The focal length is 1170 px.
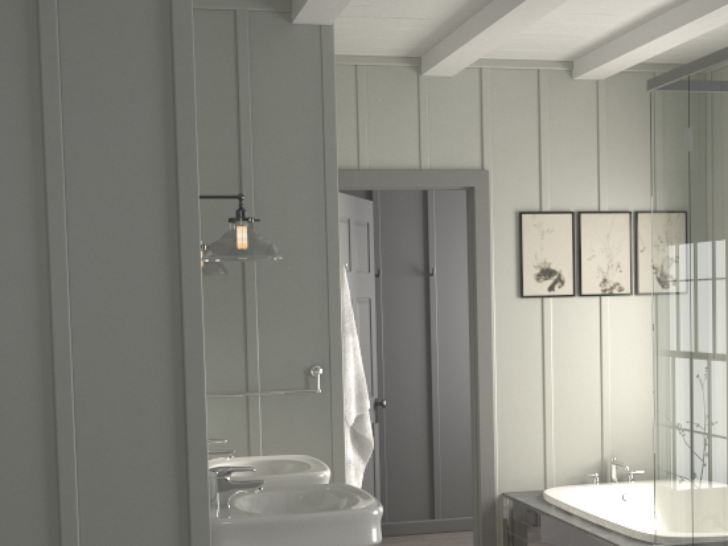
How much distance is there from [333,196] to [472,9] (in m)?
1.05

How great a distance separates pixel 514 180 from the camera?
6.32 meters

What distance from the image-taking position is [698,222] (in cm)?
430

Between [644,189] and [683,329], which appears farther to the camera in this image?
[644,189]

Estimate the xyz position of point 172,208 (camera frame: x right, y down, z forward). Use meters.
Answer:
(-0.51, -0.17, 3.14)

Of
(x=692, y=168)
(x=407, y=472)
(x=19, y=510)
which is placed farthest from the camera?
(x=407, y=472)

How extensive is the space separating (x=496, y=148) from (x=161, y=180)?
342 centimetres

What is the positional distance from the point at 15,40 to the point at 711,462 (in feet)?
9.03

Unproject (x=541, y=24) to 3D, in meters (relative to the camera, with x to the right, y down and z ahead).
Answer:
(0.83, -1.15, 5.56)

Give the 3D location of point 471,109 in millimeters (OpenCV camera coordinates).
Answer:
(569, -861, 6275)

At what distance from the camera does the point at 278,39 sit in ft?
16.5

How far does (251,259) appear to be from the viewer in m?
3.40

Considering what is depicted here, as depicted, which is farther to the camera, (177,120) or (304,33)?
(304,33)

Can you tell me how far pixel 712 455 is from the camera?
4.19 meters

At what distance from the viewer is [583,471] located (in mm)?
6356

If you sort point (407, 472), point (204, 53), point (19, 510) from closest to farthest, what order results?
point (19, 510) < point (204, 53) < point (407, 472)

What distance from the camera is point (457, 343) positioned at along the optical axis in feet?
24.9

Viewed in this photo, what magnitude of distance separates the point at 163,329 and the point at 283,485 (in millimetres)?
1222

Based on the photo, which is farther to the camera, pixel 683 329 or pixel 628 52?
pixel 628 52

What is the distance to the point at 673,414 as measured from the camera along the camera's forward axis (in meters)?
4.48

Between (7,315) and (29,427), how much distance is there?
0.98 ft

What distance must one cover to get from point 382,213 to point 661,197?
3.09 meters

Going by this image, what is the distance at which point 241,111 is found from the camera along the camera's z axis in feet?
16.3
